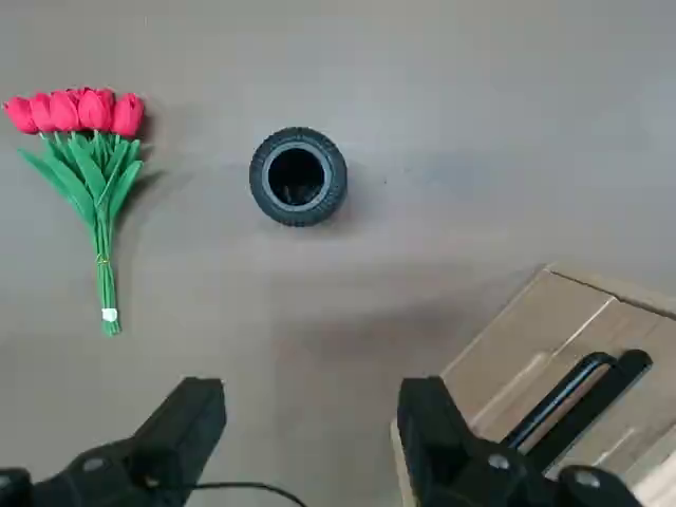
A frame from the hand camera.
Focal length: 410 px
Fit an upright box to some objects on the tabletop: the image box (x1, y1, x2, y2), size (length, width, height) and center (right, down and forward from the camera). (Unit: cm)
red tulip bouquet: [3, 88, 144, 336]; [31.7, 15.5, 8.9]; [-31.6, -4.2, 54.1] cm

